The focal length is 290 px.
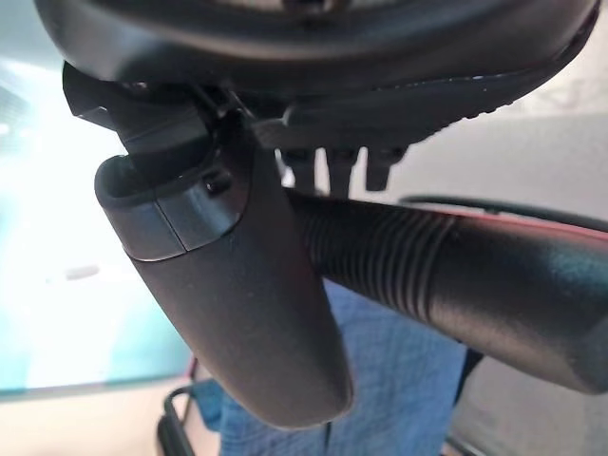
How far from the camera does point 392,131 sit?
0.07 meters

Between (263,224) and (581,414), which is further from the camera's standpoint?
(581,414)

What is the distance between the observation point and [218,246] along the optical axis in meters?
0.06

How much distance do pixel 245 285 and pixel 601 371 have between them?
0.239ft

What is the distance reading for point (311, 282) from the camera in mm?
77

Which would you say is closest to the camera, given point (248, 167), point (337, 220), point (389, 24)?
point (389, 24)

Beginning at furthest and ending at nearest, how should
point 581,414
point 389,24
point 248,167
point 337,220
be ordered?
point 581,414 → point 337,220 → point 248,167 → point 389,24

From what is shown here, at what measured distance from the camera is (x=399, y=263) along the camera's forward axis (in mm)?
71

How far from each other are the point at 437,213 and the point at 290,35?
5.5cm

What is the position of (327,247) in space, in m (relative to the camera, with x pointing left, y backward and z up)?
(-0.007, -0.088, -0.003)

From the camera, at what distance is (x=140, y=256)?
60 mm

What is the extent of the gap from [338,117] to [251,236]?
0.105 feet

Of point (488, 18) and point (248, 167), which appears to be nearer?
point (488, 18)

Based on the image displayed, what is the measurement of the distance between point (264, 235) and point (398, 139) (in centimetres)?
4.2

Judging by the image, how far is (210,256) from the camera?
6.1cm

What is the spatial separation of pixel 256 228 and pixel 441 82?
0.150 feet

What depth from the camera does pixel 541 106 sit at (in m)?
0.68

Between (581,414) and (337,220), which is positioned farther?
(581,414)

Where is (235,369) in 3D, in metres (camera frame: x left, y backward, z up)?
(0.018, -0.077, -0.035)

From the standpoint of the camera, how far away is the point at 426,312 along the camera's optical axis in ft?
0.24

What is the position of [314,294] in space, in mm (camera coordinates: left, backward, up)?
(-3, -77, -16)

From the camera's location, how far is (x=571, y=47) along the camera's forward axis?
5.2 centimetres

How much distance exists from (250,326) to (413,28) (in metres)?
0.07
